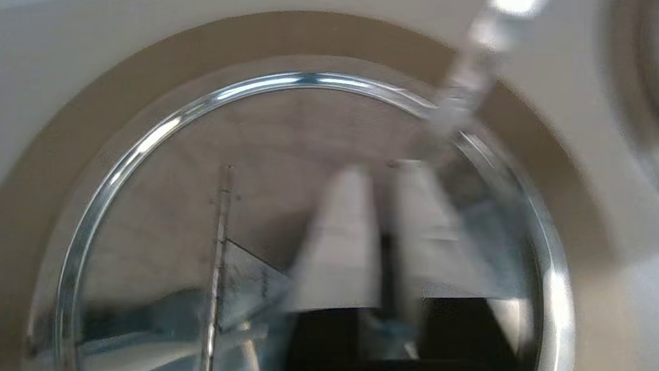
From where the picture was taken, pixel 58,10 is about 24 cm away.
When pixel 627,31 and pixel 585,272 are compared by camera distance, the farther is pixel 627,31.
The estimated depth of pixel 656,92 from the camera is 25 cm.
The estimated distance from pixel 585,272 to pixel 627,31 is 18 cm.
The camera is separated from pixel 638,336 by 19 cm.
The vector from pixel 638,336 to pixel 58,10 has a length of 37 cm.
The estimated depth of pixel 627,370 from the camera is 18 cm.
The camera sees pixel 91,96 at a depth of 22 cm.
